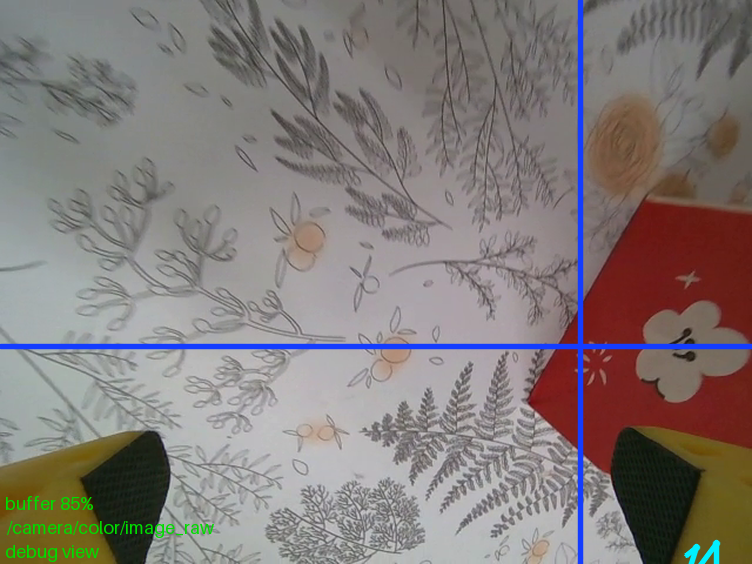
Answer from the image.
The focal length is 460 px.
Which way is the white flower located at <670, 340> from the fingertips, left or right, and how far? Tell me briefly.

105 millimeters right or so.

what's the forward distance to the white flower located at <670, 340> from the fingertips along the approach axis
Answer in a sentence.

The white flower located at <670, 340> is 72 millimeters ahead.

